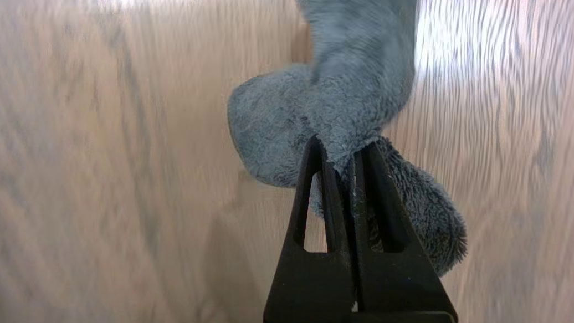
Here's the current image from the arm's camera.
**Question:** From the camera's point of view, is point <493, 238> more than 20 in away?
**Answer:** no

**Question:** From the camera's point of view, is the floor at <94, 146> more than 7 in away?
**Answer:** yes

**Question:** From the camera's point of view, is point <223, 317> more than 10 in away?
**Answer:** yes

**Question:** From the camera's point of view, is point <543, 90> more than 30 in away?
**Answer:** no

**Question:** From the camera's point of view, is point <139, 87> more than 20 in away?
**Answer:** no

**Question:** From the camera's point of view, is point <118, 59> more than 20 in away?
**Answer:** no

